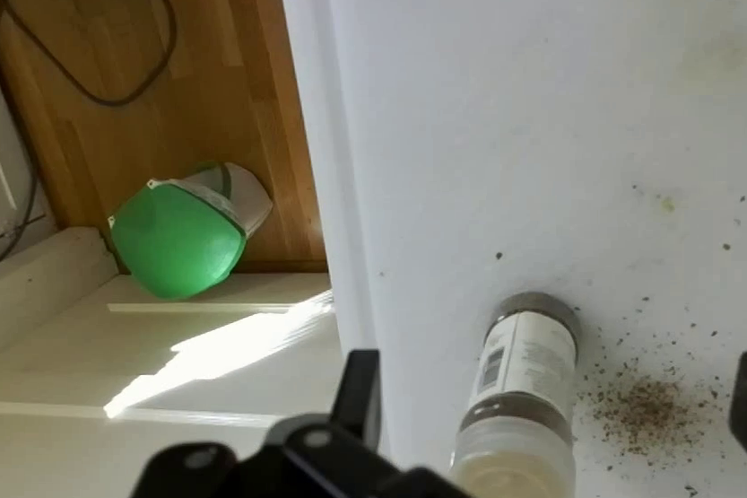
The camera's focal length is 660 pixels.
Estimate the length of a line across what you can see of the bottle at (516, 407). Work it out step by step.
True size ≈ 3.8 cm
Endpoints: (468, 406), (571, 410)
Apparent size = √((571 - 468)² + (410 - 406)²) = 103 px
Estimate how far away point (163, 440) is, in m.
1.01
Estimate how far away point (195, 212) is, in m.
1.26
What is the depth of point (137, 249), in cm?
131.4
